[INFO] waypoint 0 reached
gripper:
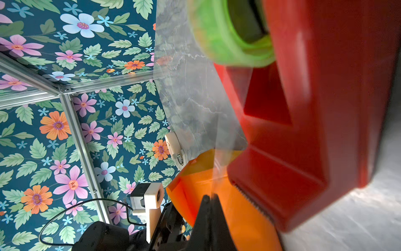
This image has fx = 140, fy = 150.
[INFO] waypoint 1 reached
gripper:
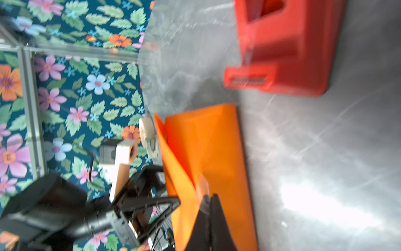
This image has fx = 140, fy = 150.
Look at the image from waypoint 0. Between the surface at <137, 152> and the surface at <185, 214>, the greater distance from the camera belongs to the surface at <137, 152>.
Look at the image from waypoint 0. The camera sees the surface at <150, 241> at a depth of 9.8 inches.
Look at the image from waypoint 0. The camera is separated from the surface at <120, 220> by 27.5 inches.
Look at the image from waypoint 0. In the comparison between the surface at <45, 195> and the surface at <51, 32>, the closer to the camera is the surface at <51, 32>.
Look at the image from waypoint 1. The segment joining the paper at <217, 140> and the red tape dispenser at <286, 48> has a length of 4.3 inches.
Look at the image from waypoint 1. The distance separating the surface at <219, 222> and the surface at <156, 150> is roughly 22.1 inches.
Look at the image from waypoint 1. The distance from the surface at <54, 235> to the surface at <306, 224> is 13.3 inches.
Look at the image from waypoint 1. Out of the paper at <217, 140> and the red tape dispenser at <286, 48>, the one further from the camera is the paper.
